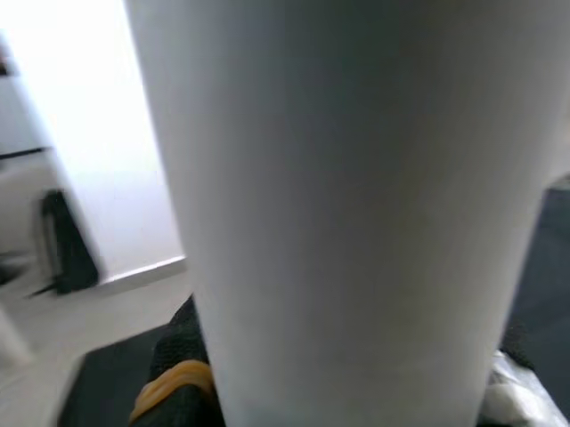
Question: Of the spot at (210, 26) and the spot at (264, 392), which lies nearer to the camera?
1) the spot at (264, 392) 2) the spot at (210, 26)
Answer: 2

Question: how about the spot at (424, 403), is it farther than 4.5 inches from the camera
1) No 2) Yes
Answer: 1

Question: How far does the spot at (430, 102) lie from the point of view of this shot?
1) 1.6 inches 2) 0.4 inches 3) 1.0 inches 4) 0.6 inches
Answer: 1

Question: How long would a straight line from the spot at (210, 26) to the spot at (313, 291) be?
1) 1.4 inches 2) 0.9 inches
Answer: 1

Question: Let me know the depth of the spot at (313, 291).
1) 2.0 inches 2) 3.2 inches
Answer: 1

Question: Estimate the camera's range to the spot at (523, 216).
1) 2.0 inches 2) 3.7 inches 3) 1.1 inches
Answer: 1

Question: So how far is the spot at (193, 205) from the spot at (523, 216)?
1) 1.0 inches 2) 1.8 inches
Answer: 2

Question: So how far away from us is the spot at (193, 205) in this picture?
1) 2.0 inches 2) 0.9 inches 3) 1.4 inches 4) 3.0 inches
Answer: 1

